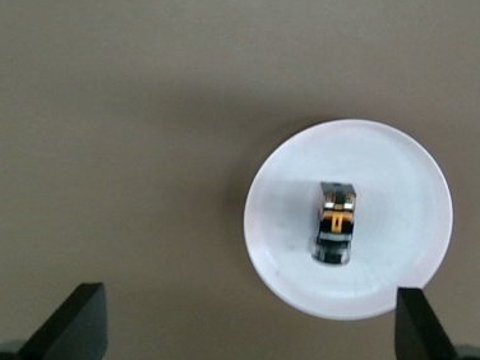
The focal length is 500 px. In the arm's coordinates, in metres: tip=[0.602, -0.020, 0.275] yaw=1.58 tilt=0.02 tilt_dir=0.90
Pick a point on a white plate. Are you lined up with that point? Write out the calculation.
White plate: pixel (402, 231)
Where the gripper would land: (266, 145)
Offset right in the picture ≈ 0.123 m
Offset up in the picture ≈ -0.083 m
Picture right, in the arm's axes = (cos(yaw), sin(yaw)) = (cos(1.58), sin(1.58)) = (-0.009, 1.000)
Picture up, in the arm's axes = (-sin(yaw), cos(yaw)) = (-1.000, -0.009)
Move = offset right × picture right + offset up × picture up = 0.123 × (-0.009, 1.000) + (-0.083) × (-1.000, -0.009) = (0.082, 0.124) m
Target = tip + move = (0.602, -0.020) + (0.082, 0.124) = (0.684, 0.104) m
Length of the move = √(0.082² + 0.124²) = 0.149 m
Lined up (within 0.02 m)? 0.149 ≥ 0.02, so no
